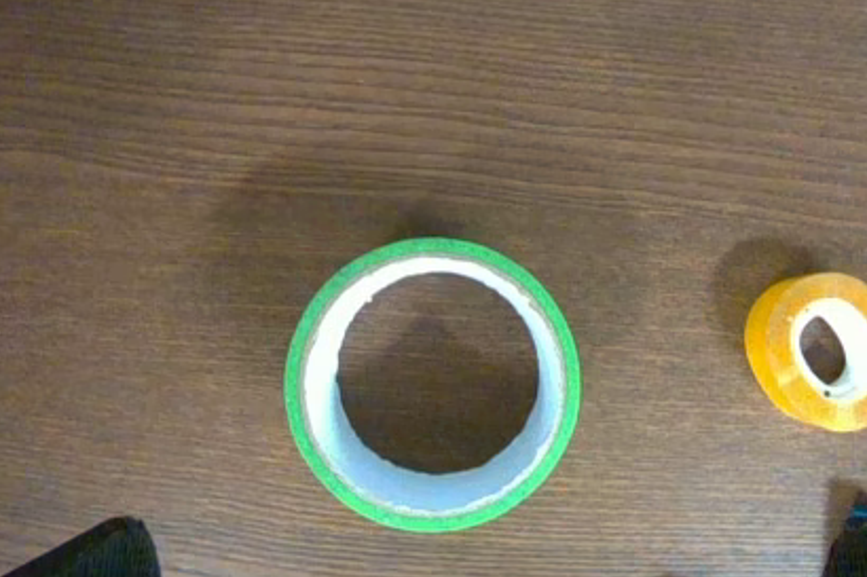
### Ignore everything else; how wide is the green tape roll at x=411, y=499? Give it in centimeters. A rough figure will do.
9 centimeters

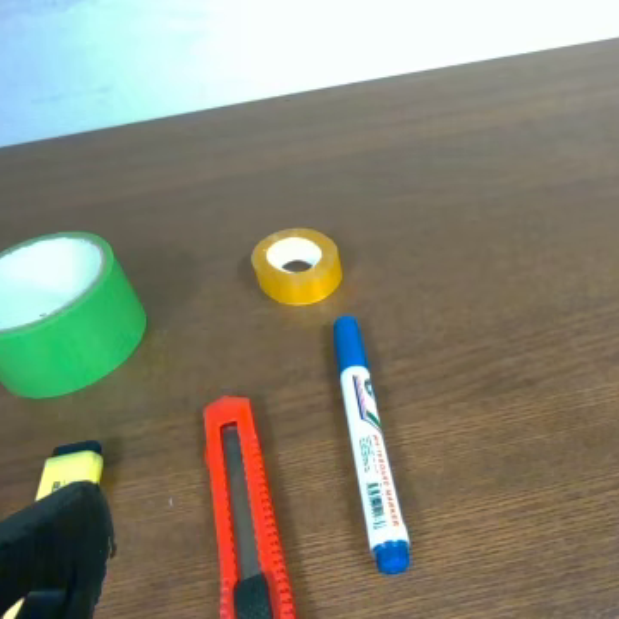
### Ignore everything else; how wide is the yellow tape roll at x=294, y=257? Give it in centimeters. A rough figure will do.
5 centimeters

